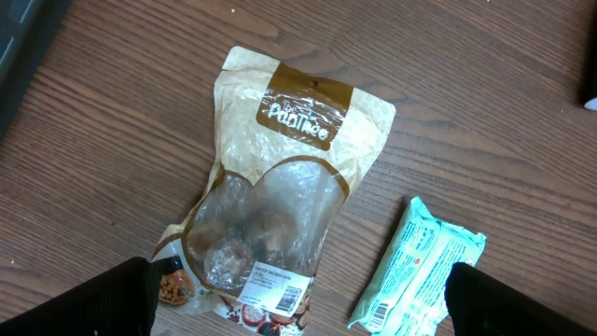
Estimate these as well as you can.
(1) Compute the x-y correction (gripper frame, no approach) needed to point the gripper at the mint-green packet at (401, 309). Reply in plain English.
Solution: The in-plane displacement from the gripper axis to the mint-green packet at (401, 309) amounts to 8.9 cm right and 15.4 cm down.
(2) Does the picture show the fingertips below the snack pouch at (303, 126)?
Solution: Yes.
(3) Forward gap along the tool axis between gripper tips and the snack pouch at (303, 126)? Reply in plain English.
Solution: Estimated 17.1 cm.
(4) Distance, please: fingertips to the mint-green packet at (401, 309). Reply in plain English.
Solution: The fingertips are 21.0 cm from the mint-green packet at (401, 309).
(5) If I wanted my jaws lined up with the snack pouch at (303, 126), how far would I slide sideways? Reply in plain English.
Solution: About 0.4 cm right.
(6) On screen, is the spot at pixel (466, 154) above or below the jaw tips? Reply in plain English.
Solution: The spot at pixel (466, 154) appears above the jaw tips in the picture.
